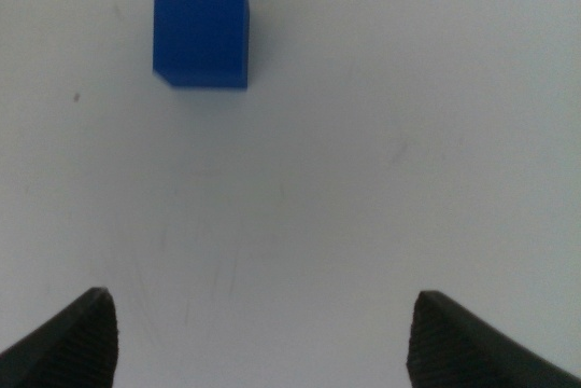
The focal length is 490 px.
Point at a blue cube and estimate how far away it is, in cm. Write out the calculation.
Pixel: (199, 26)
Edges: (154, 42), (248, 44)
Size in the image = sqrt((248 - 154)**2 + (44 - 42)**2) = 94 px
Real size ~ 4.9 cm
Distance = focal length * real size / size in the image = 490 * 4.9 / 94 = 25.5 cm
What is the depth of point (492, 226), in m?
0.303
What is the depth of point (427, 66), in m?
0.304
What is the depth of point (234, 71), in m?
0.258
